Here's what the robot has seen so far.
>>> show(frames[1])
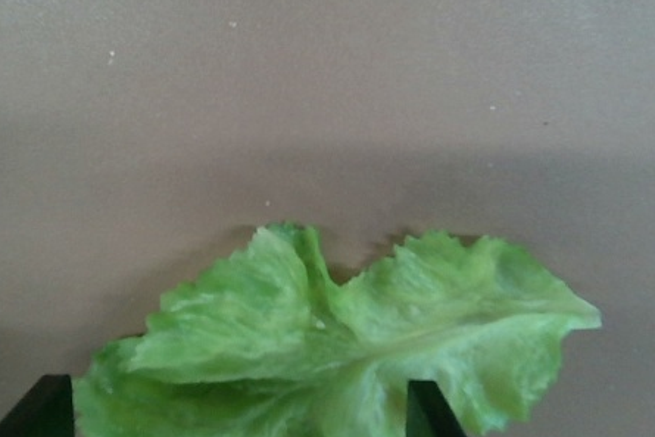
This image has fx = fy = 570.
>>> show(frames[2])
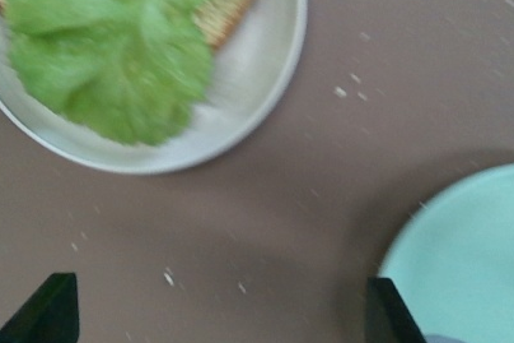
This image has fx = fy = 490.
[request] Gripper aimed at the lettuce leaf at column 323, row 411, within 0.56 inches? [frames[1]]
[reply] nope
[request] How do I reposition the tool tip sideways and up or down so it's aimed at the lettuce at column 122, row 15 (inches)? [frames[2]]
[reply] left 2.5 inches / up 3.8 inches
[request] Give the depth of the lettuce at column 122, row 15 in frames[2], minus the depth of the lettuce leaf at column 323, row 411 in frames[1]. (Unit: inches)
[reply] 3.6 inches
